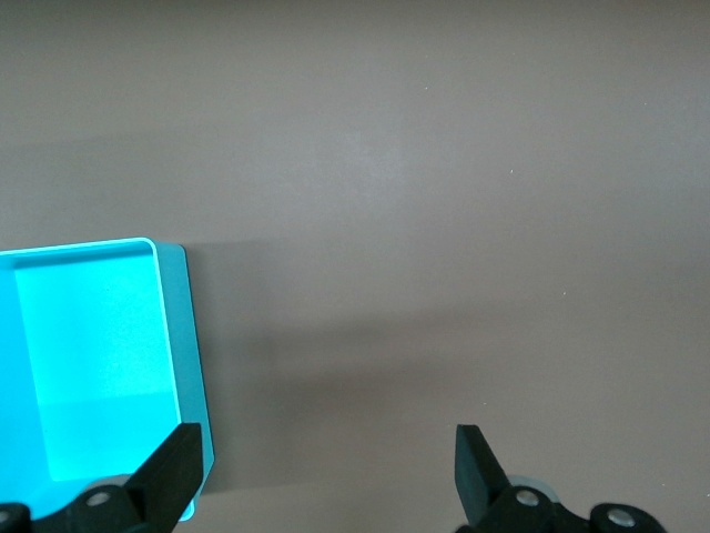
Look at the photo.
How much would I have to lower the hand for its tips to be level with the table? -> ~39.5 cm
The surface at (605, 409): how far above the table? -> ~0.0 cm
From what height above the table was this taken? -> ~55.3 cm
